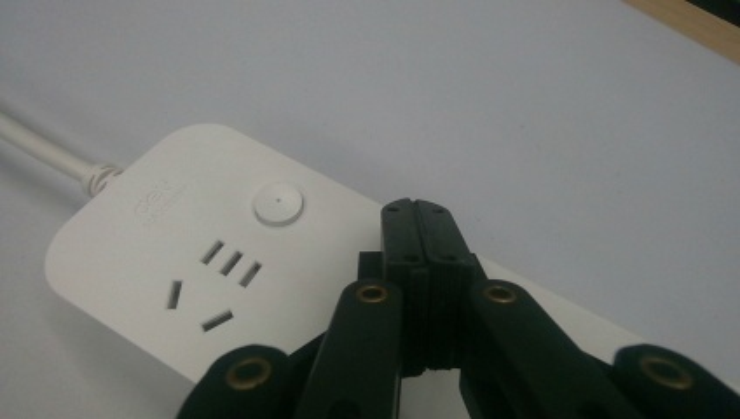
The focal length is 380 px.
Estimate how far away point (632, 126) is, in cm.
19.8
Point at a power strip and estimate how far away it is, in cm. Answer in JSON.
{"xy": [205, 257], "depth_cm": 10.3}
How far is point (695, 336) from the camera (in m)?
0.143
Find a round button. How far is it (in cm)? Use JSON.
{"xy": [278, 199], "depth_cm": 11.3}
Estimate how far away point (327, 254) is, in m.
0.108
